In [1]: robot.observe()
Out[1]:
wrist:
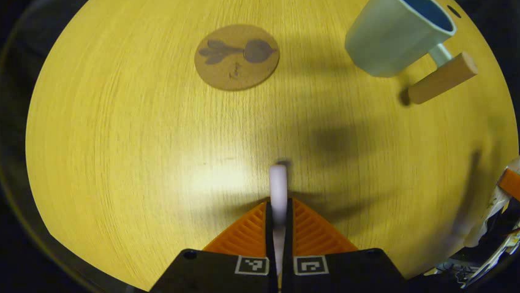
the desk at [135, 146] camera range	6.6 in
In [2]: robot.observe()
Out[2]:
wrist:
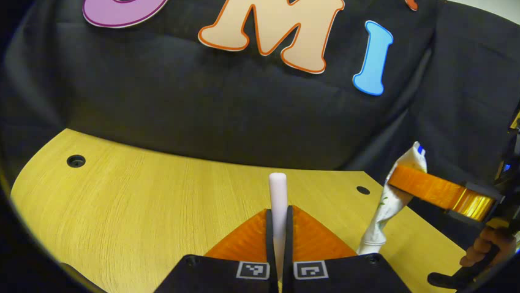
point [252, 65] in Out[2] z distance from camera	16.8 in
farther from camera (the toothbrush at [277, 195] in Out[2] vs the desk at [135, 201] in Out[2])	the desk
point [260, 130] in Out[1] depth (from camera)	6.9 in
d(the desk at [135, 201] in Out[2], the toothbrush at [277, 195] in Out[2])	12.5 in
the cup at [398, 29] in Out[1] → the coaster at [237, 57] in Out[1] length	6.1 in
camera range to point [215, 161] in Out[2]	21.9 in
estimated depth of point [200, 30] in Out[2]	13.5 in
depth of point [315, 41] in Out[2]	16.7 in
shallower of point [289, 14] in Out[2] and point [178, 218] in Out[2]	point [178, 218] in Out[2]
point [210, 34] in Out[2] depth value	14.0 in
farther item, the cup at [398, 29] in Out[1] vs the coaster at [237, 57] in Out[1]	the coaster
